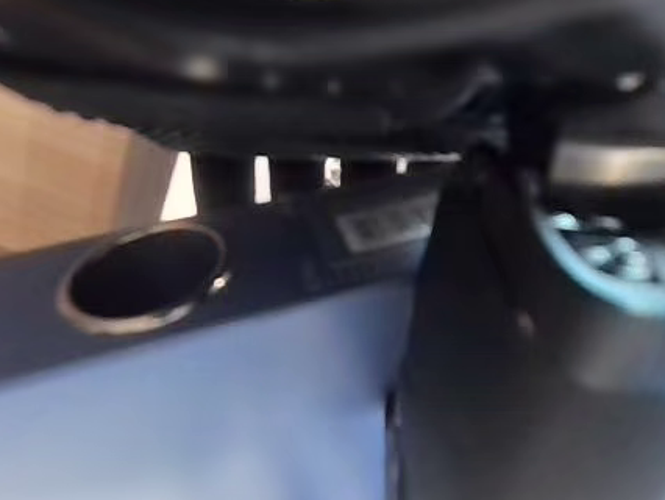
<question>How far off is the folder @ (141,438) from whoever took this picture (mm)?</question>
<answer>82 millimeters</answer>
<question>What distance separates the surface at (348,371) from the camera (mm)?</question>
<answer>84 millimeters</answer>
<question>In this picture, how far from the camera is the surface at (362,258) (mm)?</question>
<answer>79 millimeters</answer>
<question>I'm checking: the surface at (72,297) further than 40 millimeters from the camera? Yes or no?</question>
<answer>yes</answer>
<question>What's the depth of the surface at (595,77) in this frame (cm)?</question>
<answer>5.0 centimeters</answer>
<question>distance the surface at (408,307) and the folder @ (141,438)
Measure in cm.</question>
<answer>5.0 centimeters</answer>
